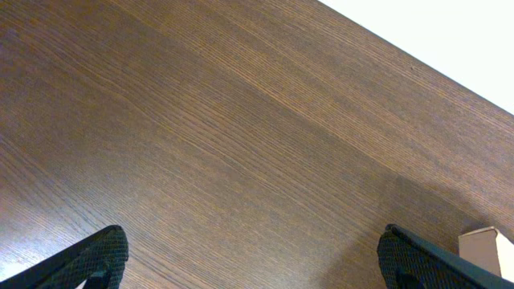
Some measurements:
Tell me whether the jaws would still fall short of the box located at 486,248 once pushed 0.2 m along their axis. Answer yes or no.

no

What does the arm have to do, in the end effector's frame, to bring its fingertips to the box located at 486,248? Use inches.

Shift 10.9 in right, 7.0 in down and 6.2 in forward.

